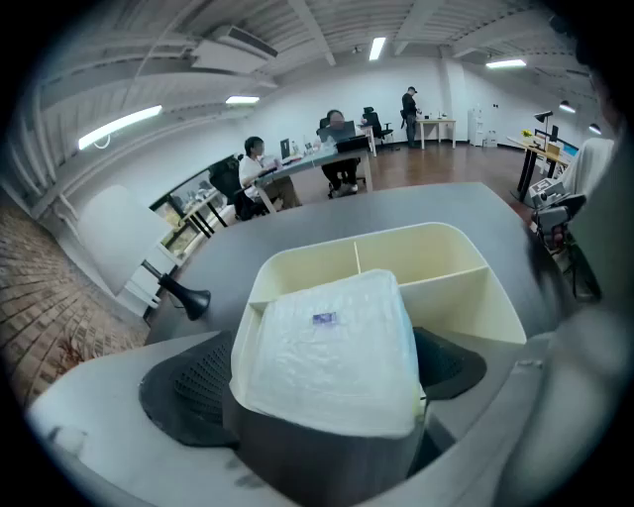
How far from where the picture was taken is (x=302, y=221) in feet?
1.600

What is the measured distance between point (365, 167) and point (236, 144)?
408.4 cm

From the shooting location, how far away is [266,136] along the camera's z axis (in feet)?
11.254

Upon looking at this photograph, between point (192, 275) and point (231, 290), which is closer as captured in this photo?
point (231, 290)

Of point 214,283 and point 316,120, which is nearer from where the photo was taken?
point 214,283

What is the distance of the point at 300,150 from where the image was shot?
156.4 cm

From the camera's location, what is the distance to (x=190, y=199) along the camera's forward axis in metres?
2.476

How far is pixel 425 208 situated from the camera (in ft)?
1.160

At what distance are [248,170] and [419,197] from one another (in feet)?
5.728

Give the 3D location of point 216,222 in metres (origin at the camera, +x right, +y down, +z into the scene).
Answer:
(-2.429, -0.766, 3.134)

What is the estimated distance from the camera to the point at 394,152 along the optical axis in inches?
114.60

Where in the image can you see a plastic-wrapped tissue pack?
(332, 341)

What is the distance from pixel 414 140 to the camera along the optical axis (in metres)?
2.948

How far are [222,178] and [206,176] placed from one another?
6.446 feet

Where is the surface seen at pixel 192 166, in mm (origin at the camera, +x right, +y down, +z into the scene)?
(-2704, -1891, 2380)

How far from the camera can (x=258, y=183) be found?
53.59 inches

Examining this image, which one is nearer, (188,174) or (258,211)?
(258,211)

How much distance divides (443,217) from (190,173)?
13.148 feet
